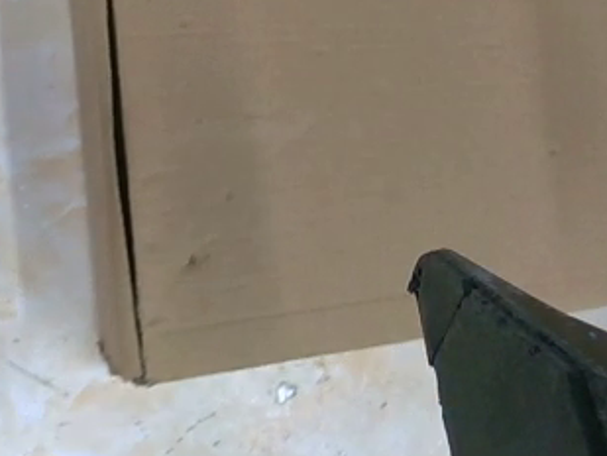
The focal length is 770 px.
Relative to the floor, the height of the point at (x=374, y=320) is 6.2cm.
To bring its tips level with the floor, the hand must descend 16.0cm.
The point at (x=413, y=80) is 6.2cm above the floor.
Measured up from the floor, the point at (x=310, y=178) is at 6.2cm.
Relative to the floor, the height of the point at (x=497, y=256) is 6.2cm.
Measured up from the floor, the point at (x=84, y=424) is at 0.0cm.
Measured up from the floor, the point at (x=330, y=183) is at 6.2cm.
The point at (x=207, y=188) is 6.2cm above the floor.
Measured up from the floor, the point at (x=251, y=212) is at 6.2cm.
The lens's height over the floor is 30.3cm.
